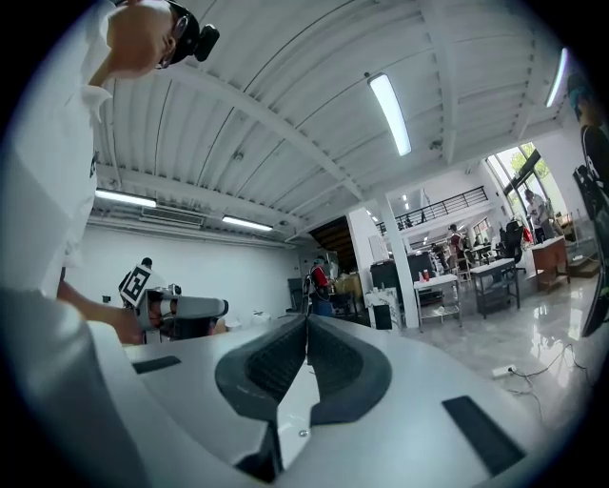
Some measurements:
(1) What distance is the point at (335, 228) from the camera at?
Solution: 4168 mm.
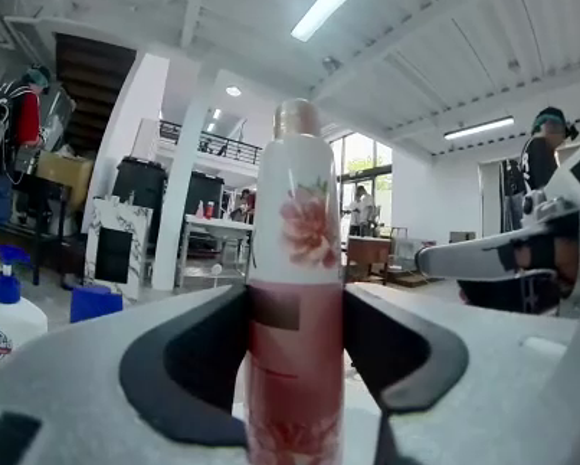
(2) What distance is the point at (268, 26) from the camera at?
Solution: 1657 mm.
